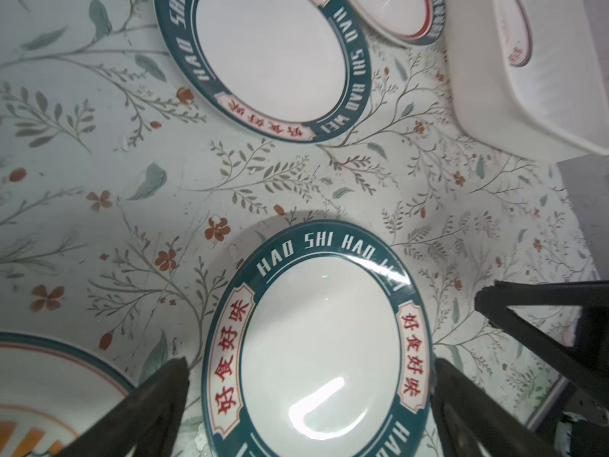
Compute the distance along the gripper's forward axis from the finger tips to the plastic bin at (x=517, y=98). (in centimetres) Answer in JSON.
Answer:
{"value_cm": 21.3}
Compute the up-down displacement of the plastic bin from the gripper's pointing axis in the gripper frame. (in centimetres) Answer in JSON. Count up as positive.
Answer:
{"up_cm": 8.0}
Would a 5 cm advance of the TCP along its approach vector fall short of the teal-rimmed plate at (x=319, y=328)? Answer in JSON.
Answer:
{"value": true}
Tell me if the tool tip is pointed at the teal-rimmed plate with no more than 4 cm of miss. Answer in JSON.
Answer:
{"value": false}
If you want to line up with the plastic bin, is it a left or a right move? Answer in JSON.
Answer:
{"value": "right"}
